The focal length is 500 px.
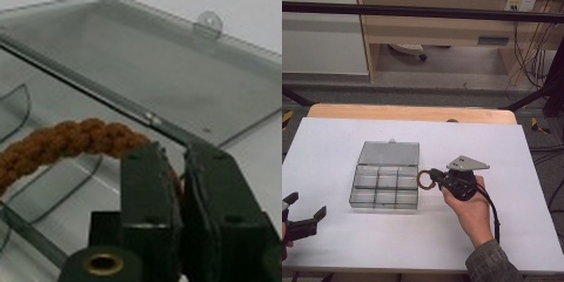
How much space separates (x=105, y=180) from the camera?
244 millimetres

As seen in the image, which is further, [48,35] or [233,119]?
[48,35]

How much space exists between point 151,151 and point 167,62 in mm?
218

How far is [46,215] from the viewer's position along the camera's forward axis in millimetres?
231

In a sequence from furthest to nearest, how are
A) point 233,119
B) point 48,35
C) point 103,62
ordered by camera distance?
point 48,35, point 103,62, point 233,119

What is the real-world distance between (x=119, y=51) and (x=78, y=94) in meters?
0.096

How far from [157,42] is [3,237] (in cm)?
16.8

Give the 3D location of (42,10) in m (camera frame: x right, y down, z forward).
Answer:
(-0.074, -0.097, 0.368)

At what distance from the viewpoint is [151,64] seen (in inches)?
12.19

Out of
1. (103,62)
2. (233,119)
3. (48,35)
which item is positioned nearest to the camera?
(233,119)

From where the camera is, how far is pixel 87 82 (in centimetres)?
23.0

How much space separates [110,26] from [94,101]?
5.11 inches

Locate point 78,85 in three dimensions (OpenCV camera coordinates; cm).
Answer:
(-3.0, -2.6, 23.4)

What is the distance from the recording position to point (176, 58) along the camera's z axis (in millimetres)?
312

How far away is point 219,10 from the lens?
34.8 centimetres

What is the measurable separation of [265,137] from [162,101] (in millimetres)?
62

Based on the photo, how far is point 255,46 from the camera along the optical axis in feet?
1.017

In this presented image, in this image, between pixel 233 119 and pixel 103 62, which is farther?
pixel 103 62

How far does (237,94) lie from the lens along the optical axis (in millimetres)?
283

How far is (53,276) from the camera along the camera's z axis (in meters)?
0.205

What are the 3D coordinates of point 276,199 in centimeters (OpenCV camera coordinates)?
(6.3, 2.7, 23.0)

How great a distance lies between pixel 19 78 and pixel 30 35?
86mm
